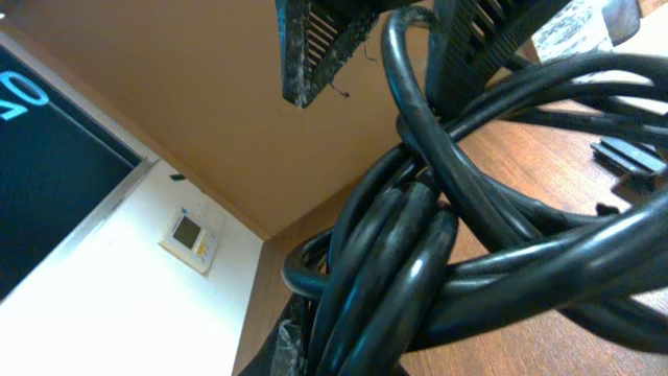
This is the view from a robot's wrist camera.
The spot at (263,259) is at a depth of 944 mm.
The spot at (265,234) is at a depth of 1025 mm.
The spot at (31,241) is at a depth of 572 mm.
